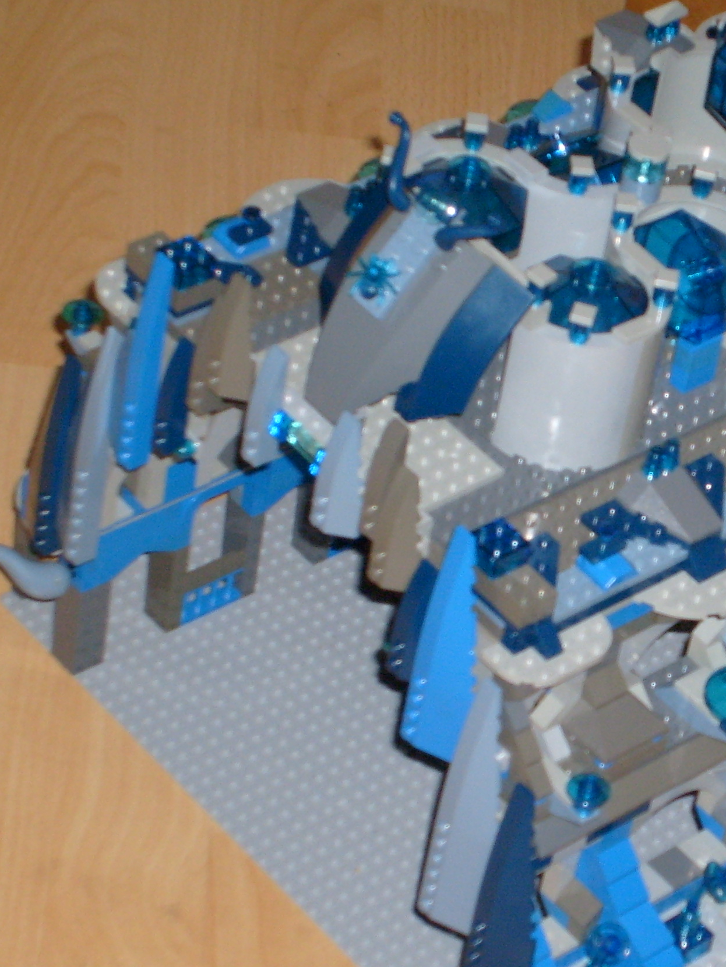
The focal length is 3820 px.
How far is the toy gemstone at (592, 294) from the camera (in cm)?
136.2
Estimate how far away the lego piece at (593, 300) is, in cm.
136.2
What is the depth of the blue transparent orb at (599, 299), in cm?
136.2
